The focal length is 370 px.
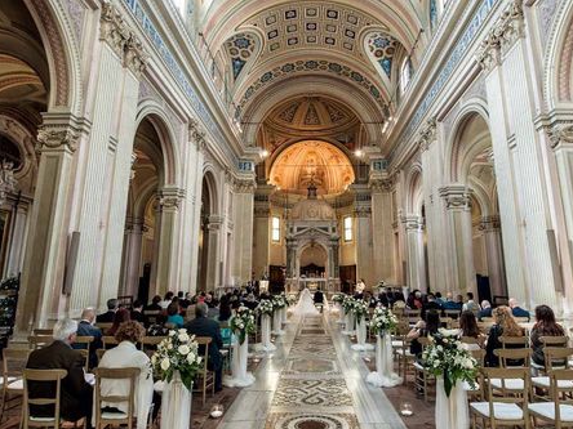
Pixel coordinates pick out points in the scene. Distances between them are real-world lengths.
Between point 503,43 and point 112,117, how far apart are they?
28.3 feet

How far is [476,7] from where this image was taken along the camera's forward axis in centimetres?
879

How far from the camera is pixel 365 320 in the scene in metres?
9.66

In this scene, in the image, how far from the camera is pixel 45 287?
6.25m

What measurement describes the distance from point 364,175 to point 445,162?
574 inches

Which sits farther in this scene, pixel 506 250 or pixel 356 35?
pixel 356 35

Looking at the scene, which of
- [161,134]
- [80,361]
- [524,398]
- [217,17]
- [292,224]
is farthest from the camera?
[292,224]

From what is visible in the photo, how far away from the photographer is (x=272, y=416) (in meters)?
4.58

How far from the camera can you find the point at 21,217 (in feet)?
43.4

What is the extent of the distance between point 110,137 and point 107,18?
2.38 metres

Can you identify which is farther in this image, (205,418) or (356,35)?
(356,35)

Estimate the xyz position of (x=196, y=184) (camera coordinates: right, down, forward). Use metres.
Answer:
(-3.28, -1.12, 13.79)

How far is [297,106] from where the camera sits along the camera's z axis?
27.4m

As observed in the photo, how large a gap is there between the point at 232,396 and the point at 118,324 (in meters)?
2.04

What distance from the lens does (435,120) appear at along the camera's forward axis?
12264 mm

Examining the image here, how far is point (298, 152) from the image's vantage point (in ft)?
106

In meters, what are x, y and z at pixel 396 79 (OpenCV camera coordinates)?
(5.61, -6.86, 18.06)

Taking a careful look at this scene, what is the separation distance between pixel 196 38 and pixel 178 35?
8.31 feet

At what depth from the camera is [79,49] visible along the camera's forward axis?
6.99 meters

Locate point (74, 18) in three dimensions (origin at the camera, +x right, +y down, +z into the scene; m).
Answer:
(-3.87, -3.61, 6.88)

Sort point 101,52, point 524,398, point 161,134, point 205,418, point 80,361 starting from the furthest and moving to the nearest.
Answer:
point 161,134 → point 101,52 → point 205,418 → point 80,361 → point 524,398

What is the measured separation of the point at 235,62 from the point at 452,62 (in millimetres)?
11454

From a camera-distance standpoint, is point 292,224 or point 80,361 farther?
point 292,224
